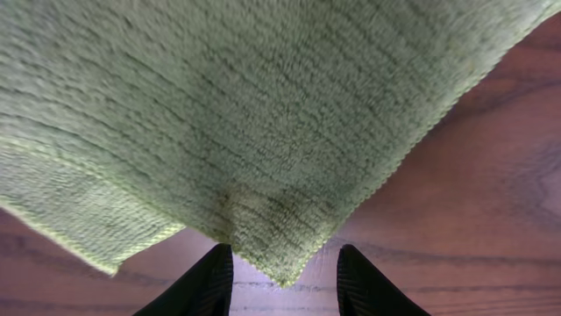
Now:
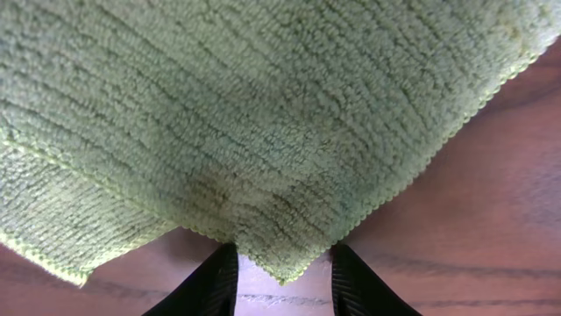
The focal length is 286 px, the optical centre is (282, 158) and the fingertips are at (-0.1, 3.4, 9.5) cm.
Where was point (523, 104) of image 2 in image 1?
[484, 111]
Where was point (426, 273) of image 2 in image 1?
[409, 262]
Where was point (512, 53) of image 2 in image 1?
[463, 72]
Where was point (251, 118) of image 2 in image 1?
[245, 134]
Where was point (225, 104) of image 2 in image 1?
[225, 123]
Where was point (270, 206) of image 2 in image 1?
[266, 208]
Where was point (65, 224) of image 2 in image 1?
[100, 223]
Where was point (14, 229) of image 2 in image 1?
[61, 228]
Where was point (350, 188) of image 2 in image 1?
[334, 189]
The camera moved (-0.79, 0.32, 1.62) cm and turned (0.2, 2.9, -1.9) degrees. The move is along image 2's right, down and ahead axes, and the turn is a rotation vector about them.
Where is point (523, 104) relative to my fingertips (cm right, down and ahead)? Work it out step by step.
In image 1: (484, 111)
Lens distortion: small
Corrected for the turn = (484, 111) rotated by (-0.2, -2.9, 1.9) degrees = (464, 120)
Shift in x = 464 - 523 = -59 px
Pixels from centre = 464 - 282 = 182 px
Depth = (focal length * move right - pixels from centre * move ahead) / shift = (286 * (-0.79) - 182 * 1.62) / (-59) = (-225.94 - 294.84) / (-59) = -520.78 / (-59) = 8.8 cm
Right of the camera: about 7.6 cm
Down from the camera: about -1.7 cm
Offset = (right, down, depth) - fingertips = (7.6, -1.7, 8.8) - (-0.1, 3.4, 9.5) = (7.7, -5.1, -0.7) cm
Would the fingertips close on that exact spot? no
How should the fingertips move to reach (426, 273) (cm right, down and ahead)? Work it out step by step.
In image 1: (409, 262)
Lens distortion: small
Corrected for the turn = (409, 262) rotated by (-0.2, -2.9, 1.9) degrees = (389, 265)
Shift in x = 389 - 426 = -37 px
Pixels from centre = 389 - 282 = 107 px
Depth = (focal length * move right - pixels from centre * move ahead) / shift = (286 * (-0.79) - 107 * 1.62) / (-37) = (-225.94 - 173.34) / (-37) = -399.28 / (-37) = 10.8 cm
Right of the camera = (x - centre x) * depth / focal length = (426 - 282) * 10.8 / 286 = 5.4 cm
Down from the camera = (y - centre y) * depth / focal length = (273 - 158) * 10.8 / 286 = 4.3 cm
Offset = (right, down, depth) - fingertips = (5.4, 4.3, 10.8) - (-0.1, 3.4, 9.5) = (5.5, 0.9, 1.3) cm
Would the fingertips close on that exact spot? no
